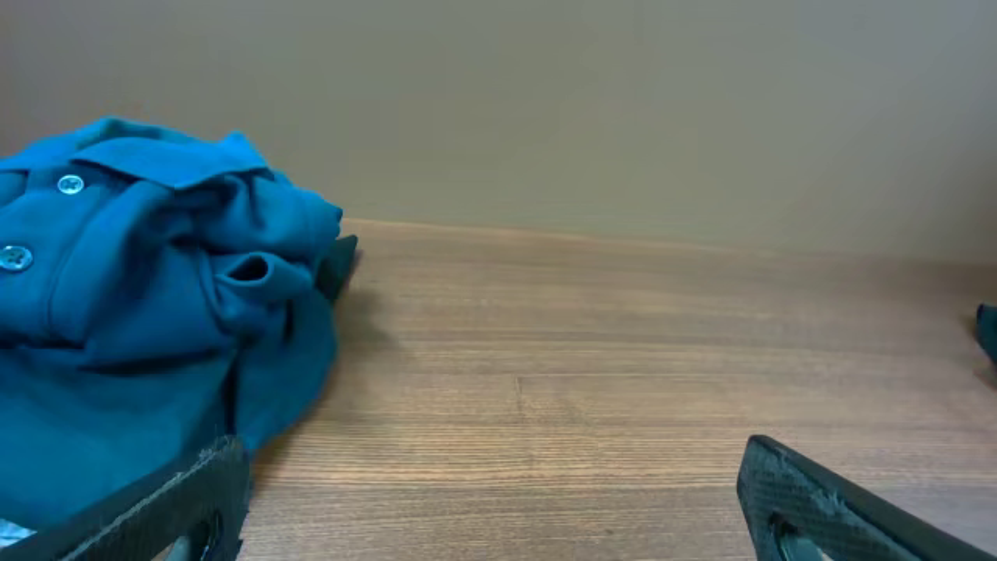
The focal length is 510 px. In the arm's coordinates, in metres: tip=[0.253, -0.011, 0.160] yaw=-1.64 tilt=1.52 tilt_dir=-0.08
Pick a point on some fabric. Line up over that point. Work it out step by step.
Fabric: at (167, 337)
Spot straight below the gripper: below the picture
Error right in the picture ≈ -0.154 m
Error up in the picture ≈ 0.138 m
Picture right, in the arm's axes = (cos(yaw), sin(yaw)) = (cos(-1.64), sin(-1.64)) = (-0.069, -0.998)
Picture up, in the arm's axes = (-sin(yaw), cos(yaw)) = (0.998, -0.069)
Move = error right × picture right + error up × picture up = -0.154 × (-0.069, -0.998) + 0.138 × (0.998, -0.069) = (0.148, 0.144) m
Target = tip + move = (0.253, -0.011) + (0.148, 0.144) = (0.401, 0.133) m
Distance to move = √(0.148² + 0.144²) = 0.206 m
Already lined up (within 0.02 m)? 0.206 ≥ 0.02, so no
